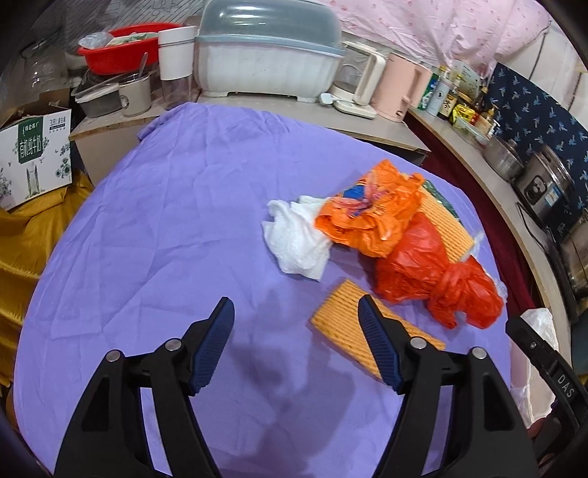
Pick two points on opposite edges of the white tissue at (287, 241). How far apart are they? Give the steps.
Physical size ≈ 5.7 cm
Edge pixels: (265, 244), (326, 236)
Apparent size = √((326 - 265)² + (244 - 236)²) = 62 px
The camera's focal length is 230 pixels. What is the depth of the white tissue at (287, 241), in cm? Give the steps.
Depth = focal length · physical size / apparent size = 230 · 5.7 / 62 = 21.1 cm
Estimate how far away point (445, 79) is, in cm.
59.9
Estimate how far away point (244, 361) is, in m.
0.157
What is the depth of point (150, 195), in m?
0.224
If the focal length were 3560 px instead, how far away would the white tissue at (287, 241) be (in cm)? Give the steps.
Depth = focal length · physical size / apparent size = 3560 · 5.7 / 62 = 327.3 cm
